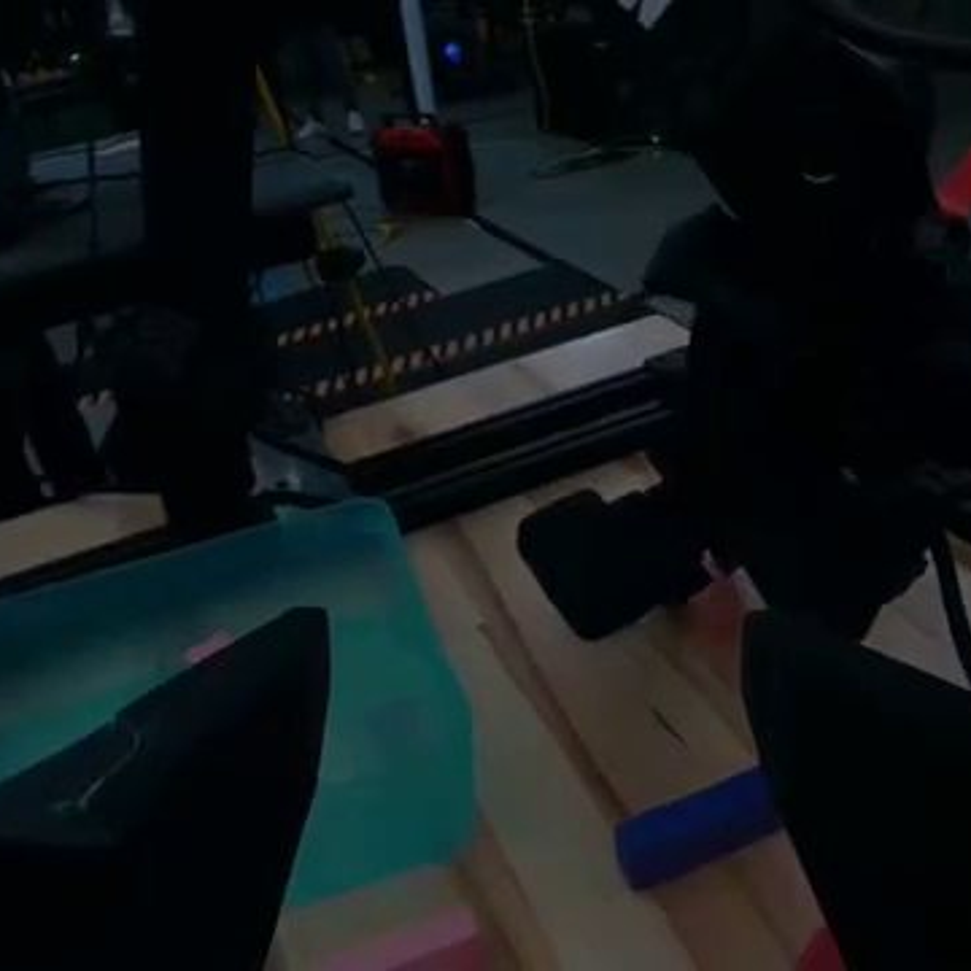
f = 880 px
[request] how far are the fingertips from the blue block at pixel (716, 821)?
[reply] about 0.258 meters
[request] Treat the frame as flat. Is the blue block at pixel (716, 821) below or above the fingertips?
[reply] below
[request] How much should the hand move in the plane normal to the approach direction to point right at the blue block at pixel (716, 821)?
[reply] right by 0.086 meters and down by 0.176 meters
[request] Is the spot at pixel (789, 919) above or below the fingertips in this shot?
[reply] below
